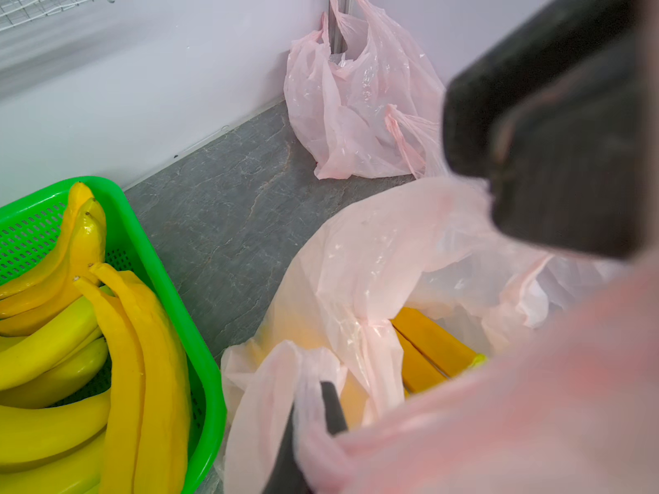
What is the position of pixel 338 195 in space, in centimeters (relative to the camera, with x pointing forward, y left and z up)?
(47.4, -1.4, 8.2)

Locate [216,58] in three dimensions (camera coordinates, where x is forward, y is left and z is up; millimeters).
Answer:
(474, 201, 314)

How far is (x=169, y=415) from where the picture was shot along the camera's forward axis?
8.43 inches

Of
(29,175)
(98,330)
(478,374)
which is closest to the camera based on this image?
(478,374)

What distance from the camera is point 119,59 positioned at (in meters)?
0.373

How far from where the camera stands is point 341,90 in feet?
1.625

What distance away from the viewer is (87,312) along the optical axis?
0.840 ft

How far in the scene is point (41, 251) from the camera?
0.347 meters

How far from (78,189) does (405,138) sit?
0.458 meters

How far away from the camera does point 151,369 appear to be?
0.782 feet

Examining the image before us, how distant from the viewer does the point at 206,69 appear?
1.546 feet

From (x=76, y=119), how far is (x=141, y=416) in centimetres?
40.4

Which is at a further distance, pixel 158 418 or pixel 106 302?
pixel 106 302

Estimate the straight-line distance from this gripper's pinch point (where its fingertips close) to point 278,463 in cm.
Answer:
3.1

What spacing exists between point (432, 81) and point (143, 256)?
555 millimetres

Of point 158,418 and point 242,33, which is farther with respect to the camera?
point 242,33

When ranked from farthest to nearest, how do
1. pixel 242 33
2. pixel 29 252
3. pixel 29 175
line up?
1. pixel 242 33
2. pixel 29 175
3. pixel 29 252

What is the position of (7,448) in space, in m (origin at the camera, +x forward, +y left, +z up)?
(0.204, 0.258, -0.151)

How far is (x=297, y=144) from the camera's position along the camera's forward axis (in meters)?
0.531

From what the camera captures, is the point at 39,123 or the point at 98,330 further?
the point at 39,123

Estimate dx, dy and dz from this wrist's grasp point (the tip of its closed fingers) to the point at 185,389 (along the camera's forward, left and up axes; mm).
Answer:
(146, 123, -71)

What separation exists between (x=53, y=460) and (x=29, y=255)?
261 mm

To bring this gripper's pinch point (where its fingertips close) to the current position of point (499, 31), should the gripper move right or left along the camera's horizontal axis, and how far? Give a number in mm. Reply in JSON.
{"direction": "right", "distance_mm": 273}

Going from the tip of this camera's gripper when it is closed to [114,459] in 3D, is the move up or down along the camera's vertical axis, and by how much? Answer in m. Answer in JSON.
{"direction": "down", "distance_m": 0.101}

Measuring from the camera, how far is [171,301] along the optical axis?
0.267 m

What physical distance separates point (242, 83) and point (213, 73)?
2.54 inches

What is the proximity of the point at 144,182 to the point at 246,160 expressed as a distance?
0.182 metres
